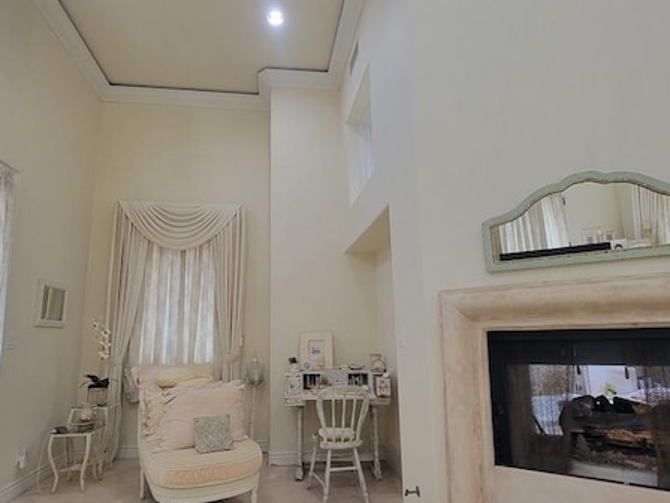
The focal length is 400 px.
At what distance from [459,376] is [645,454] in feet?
2.69

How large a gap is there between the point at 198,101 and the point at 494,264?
4.51m

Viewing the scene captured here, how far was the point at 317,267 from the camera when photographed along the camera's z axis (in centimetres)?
456

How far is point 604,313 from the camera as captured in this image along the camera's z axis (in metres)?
1.84

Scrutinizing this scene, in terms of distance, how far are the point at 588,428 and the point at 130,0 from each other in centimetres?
482

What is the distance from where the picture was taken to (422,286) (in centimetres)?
230

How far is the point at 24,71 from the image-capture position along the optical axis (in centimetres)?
340

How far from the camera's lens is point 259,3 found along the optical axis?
388 centimetres

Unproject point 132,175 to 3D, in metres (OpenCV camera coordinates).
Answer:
(-2.54, -0.94, 4.88)

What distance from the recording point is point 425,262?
2.29m

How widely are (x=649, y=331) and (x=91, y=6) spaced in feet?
16.3

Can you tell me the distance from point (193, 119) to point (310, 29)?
1.93 m

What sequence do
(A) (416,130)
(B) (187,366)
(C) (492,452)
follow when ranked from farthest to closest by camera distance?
(B) (187,366), (A) (416,130), (C) (492,452)

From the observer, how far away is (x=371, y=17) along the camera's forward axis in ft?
11.7

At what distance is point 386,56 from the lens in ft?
10.2

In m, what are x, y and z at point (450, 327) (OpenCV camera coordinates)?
(0.59, 0.39, 2.10)

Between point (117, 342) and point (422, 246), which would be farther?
point (117, 342)

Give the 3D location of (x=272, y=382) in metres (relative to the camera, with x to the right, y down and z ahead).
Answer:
(-0.68, 1.40, 4.24)

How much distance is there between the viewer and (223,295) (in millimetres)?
4608

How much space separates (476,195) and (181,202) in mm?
3815

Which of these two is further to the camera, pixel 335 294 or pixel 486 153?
pixel 335 294

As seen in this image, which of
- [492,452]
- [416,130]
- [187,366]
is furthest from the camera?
[187,366]

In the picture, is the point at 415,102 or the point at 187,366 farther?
the point at 187,366
